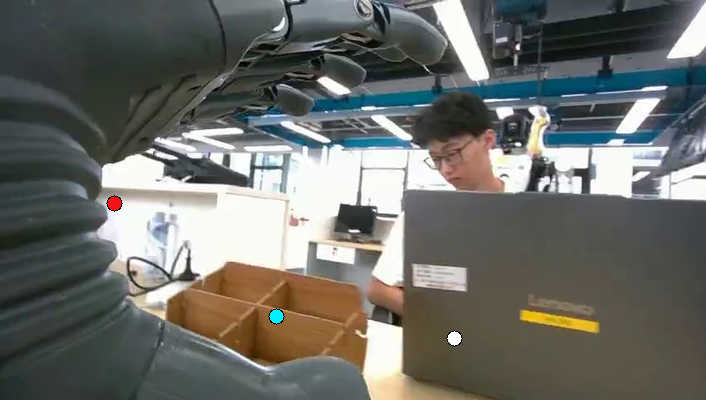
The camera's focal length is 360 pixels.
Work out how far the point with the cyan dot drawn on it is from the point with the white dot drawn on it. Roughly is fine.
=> 215 millimeters
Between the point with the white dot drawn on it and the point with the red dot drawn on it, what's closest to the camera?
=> the point with the white dot drawn on it
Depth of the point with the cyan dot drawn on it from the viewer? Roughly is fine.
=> 347 millimeters
